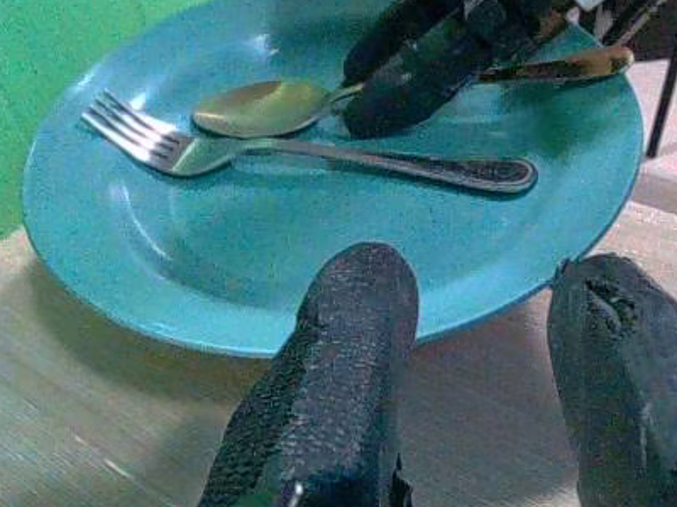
(1) From the camera's point of view, which is nearer: pixel (168, 151) or pixel (489, 27)?
Solution: pixel (489, 27)
(2) Given 0.5 metres, is pixel (264, 68) nearer the camera than that? (yes/no)
Solution: yes
(3) What's the z-distance of pixel (273, 16) from the camera?
Solution: 0.339 metres
